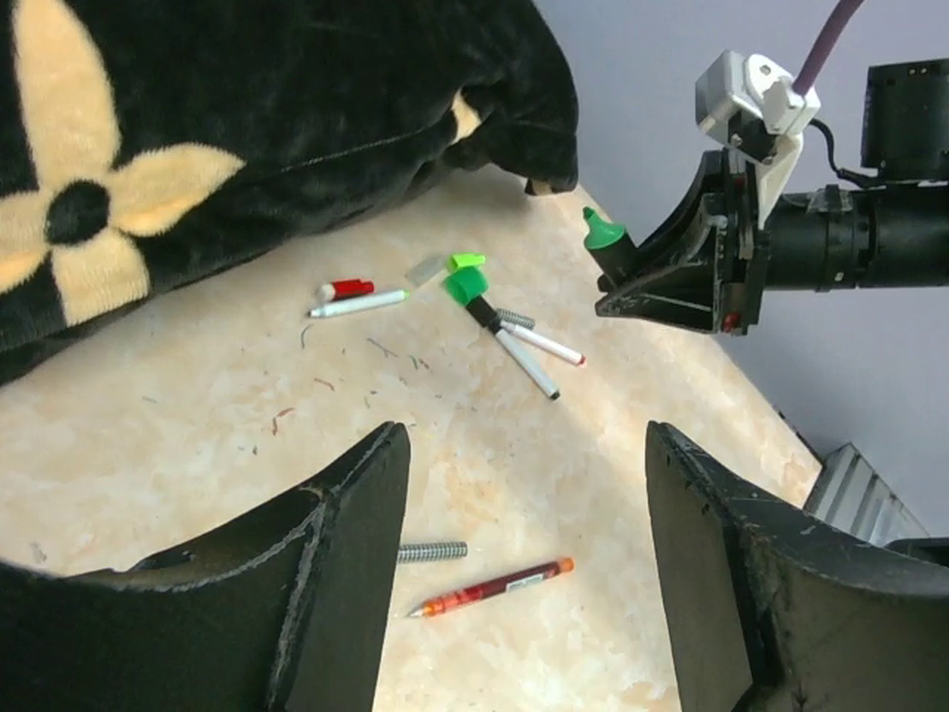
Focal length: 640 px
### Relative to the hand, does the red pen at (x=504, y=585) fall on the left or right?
Left

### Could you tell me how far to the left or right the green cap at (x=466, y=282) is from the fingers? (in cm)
Left by 4.9cm

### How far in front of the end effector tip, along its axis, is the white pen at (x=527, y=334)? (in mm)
About 280mm

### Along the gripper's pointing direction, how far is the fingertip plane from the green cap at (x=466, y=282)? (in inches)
About 11.8in

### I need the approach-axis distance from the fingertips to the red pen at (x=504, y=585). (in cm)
About 6.7cm

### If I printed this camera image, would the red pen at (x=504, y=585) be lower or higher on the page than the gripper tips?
Lower

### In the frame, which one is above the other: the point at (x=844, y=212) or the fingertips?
The point at (x=844, y=212)

